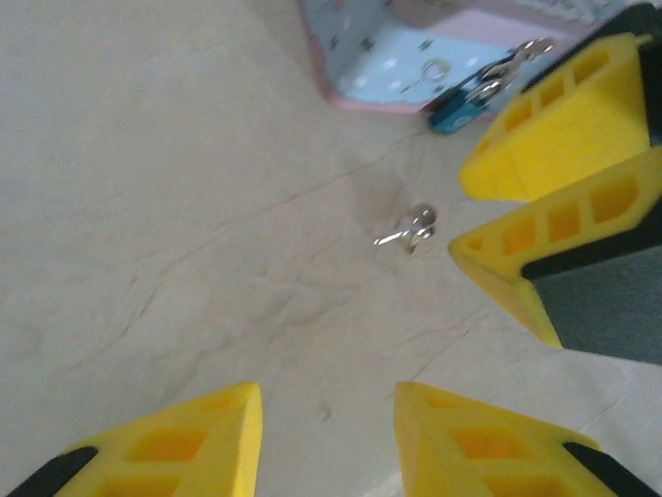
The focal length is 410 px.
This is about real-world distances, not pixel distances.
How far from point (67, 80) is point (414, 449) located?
17.6cm

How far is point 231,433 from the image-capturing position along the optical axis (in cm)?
6.8

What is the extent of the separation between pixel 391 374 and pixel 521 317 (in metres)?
0.085

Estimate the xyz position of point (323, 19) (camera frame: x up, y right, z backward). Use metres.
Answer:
(0.114, -0.001, -0.200)

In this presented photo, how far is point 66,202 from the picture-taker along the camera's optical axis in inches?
5.69

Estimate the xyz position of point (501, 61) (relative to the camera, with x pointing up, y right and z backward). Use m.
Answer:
(0.092, 0.086, -0.196)

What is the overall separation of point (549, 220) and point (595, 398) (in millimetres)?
198

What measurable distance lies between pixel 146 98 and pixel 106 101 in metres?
0.015

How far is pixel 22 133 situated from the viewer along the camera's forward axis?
0.474 ft

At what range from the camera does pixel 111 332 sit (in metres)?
0.139

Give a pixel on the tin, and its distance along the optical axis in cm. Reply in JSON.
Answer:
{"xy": [383, 62], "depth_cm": 18.1}

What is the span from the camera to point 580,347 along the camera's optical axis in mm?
108

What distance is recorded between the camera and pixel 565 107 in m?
0.119

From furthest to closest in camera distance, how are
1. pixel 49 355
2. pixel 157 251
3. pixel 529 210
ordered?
pixel 157 251 > pixel 49 355 > pixel 529 210

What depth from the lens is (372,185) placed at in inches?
8.22

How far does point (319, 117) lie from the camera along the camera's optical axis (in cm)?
20.6

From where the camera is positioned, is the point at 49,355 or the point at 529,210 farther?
the point at 49,355
